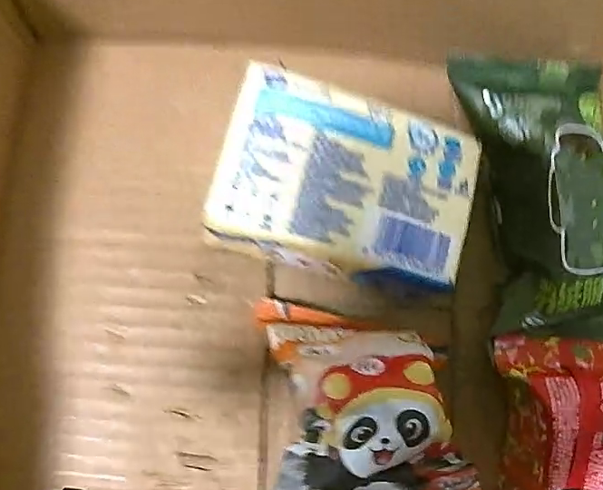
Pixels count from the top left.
**Estimate the distance between the camera and the red packet @ (569, 442). I need it in cm.**
Its depth is about 18.2 centimeters.

**Distance from the green packet @ (569, 189) to the spot at (173, 115) in cm?**
approx 16.3 centimeters

**Is it the panda snack bag @ (368, 425) or the green packet @ (569, 189) that's closer to the camera?**
The panda snack bag, it seems.

